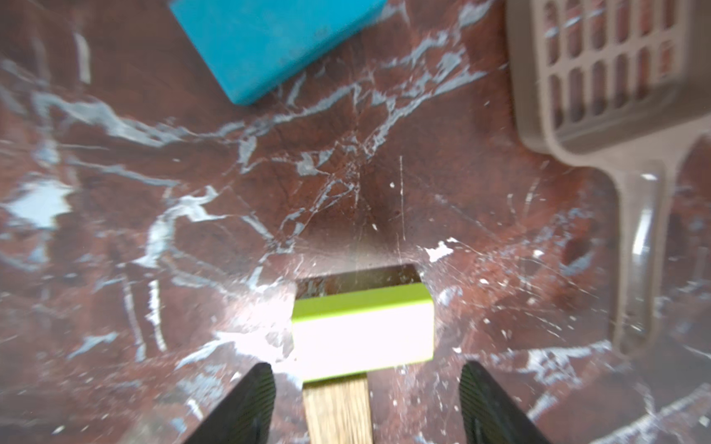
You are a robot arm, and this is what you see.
* **depth to the table at (186, 164):** 0.109 m
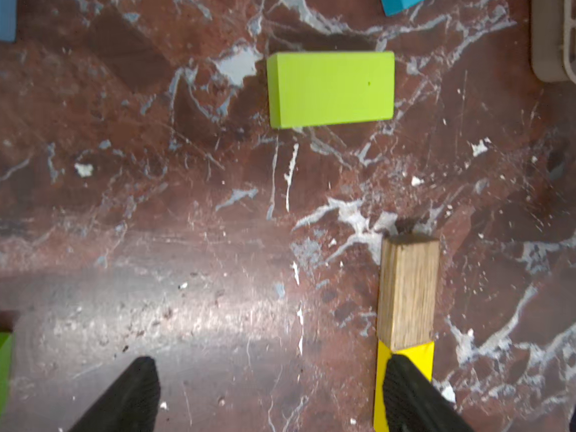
* **depth to the lime block at (329, 87):** 0.151 m
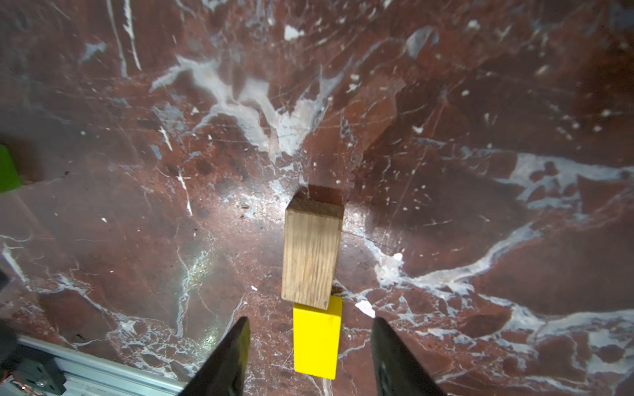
* **depth to the yellow block at (317, 339):** 0.146 m
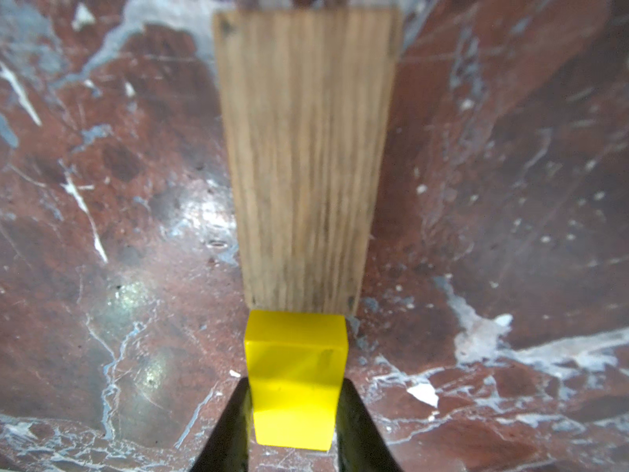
* **depth to the brown wooden block at (309, 163):** 0.051 m
